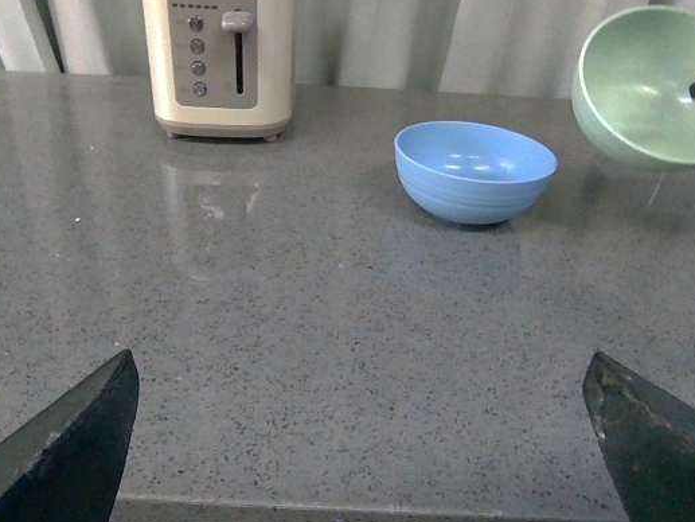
1. Lateral shift needed to align the end effector with the blue bowl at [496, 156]? Reply in plain English.
Close to 168 mm to the right.
2. How far is the blue bowl in front of your fingers, counting only the gripper's forward direction? Reply in plain English.
Looks like 397 mm.
